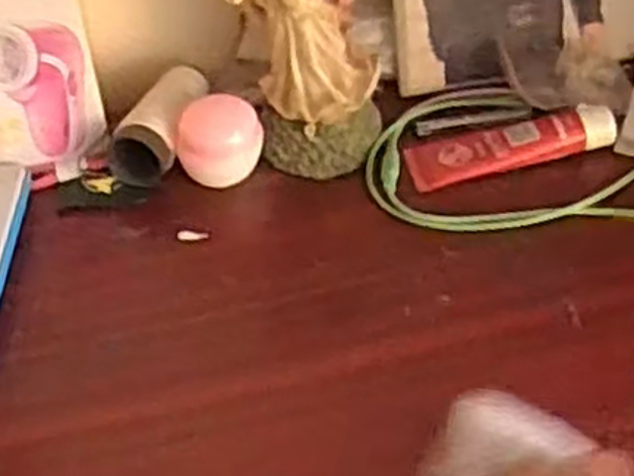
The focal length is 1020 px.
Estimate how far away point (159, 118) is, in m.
0.69
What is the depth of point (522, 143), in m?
0.67
